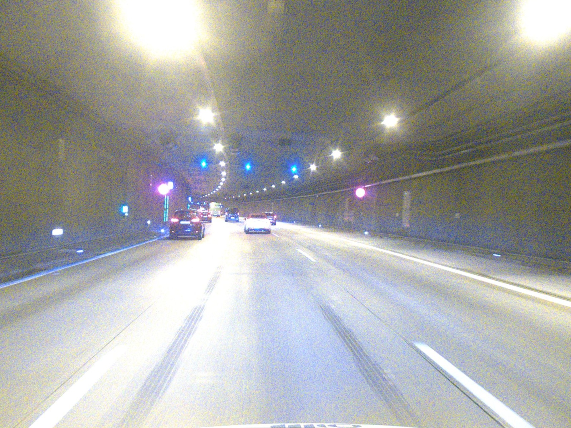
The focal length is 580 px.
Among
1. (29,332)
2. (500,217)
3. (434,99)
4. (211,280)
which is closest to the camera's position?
(29,332)

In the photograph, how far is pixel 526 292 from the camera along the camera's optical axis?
11.6m

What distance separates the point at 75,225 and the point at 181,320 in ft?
50.0

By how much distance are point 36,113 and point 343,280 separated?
10.7m

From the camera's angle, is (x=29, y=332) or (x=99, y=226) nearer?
(x=29, y=332)

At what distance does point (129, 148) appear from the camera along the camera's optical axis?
3102 centimetres

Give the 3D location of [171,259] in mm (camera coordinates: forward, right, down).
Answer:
(18401, -3639, 1392)

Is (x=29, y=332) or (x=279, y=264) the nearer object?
(x=29, y=332)

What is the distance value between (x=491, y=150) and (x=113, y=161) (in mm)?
17082

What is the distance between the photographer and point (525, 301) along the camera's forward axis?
10378 mm

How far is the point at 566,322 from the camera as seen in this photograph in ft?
27.3

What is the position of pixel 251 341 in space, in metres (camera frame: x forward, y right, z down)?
(6.93, -0.41, 1.46)

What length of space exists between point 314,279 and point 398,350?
7.04 m

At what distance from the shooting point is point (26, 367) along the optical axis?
561cm

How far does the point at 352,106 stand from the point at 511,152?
6.43 meters

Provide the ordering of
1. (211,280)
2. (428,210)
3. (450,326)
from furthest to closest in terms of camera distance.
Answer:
1. (428,210)
2. (211,280)
3. (450,326)

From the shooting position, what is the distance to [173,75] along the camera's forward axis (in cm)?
1646

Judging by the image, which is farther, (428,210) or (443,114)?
(428,210)

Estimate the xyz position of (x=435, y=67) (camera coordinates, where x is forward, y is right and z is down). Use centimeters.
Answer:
(1397, 364, -340)

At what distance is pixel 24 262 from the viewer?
1521cm

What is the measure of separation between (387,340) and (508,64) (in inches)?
328

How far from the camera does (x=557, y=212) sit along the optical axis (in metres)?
17.9

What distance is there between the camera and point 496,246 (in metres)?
22.2
